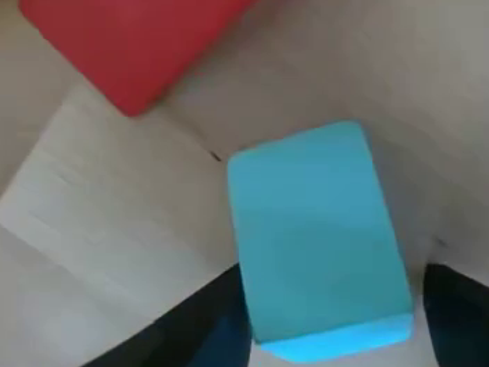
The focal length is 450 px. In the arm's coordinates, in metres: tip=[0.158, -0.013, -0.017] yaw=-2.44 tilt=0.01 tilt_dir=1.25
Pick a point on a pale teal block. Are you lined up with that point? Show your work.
Pale teal block: at (316, 245)
Where the gripper would land: (348, 284)
Gap right in the picture: about -0.007 m
Gap up in the picture: about 0.019 m
Picture right, in the arm's axes = (cos(yaw), sin(yaw)) = (cos(-2.44), sin(-2.44)) = (-0.764, -0.645)
Picture up, in the arm's axes = (-sin(yaw), cos(yaw)) = (0.645, -0.764)
Move = gap right * picture right + gap up * picture up = -0.007 * (-0.764, -0.645) + 0.019 * (0.645, -0.764) = (0.018, -0.010) m
Target = tip + move = (0.158, -0.013) + (0.018, -0.010) = (0.176, -0.023) m
Length of the move = sqrt(0.018^2 + (-0.010)^2) = 0.021 m
Lined up (within 0.02 m)? 0.021 >= 0.02, so no
